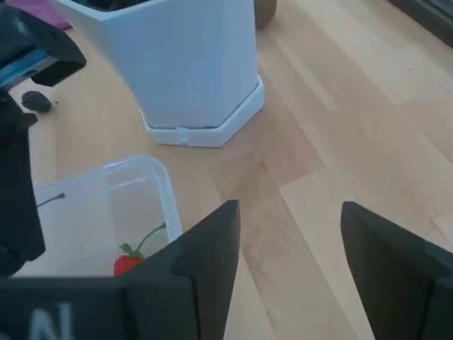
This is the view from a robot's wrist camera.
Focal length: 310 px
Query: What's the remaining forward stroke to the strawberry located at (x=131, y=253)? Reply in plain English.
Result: The along-axis distance from the fingertips to the strawberry located at (x=131, y=253) works out to 10.6 centimeters.
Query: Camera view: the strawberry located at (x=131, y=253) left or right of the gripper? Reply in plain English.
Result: From the hand's current position, the strawberry located at (x=131, y=253) is to the left.
